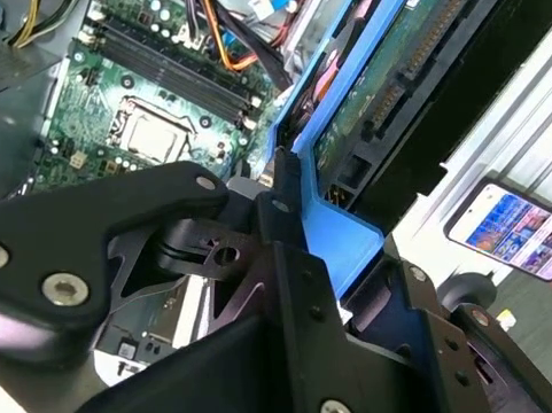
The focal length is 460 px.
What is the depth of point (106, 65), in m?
0.391
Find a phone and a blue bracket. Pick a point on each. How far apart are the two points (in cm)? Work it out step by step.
Phone: pixel (497, 223), depth ≈ 48.8 cm
Blue bracket: pixel (347, 242), depth ≈ 12.9 cm
Gap across the image ≈ 20.7 cm
Depth gap = 48.8 - 12.9 = 35.9 cm
Straight-line distance = √(gap across the image² + depth gap²) = √(20.7² + 35.9²) = 41.4 cm
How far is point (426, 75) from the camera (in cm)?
11.3
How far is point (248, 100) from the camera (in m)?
0.391
